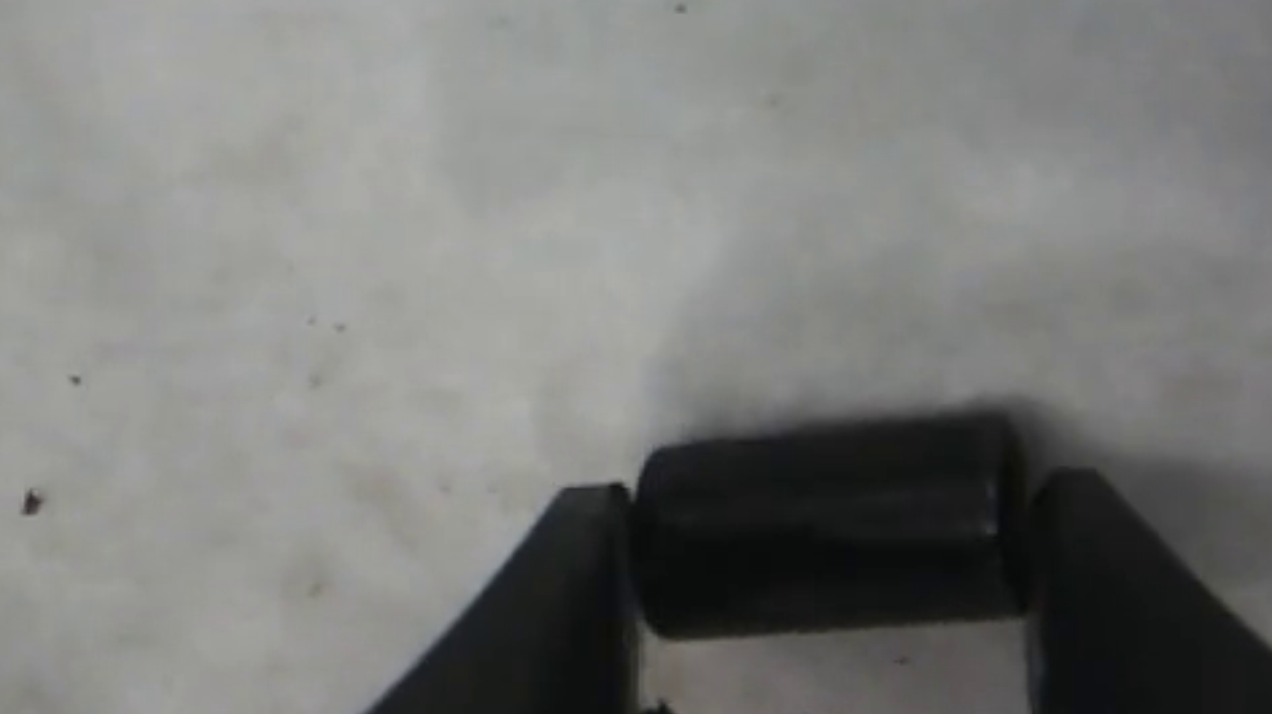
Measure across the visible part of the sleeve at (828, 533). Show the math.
True size ≈ 1.7 cm
Endpoints: (821, 428), (835, 629)
Size in pixels = √((835 − 821)² + (629 − 428)²) = 201 px
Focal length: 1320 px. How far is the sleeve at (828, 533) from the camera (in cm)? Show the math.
Depth = focal length × true size ÷ size in pixels = 1320 × 1.7 ÷ 201 = 11.2 cm
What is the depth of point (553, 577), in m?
0.097
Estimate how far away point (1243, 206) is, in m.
0.111
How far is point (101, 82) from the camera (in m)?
0.124
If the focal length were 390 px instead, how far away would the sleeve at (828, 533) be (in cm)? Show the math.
Depth = focal length × true size ÷ size in pixels = 390 × 1.7 ÷ 201 = 3.3 cm
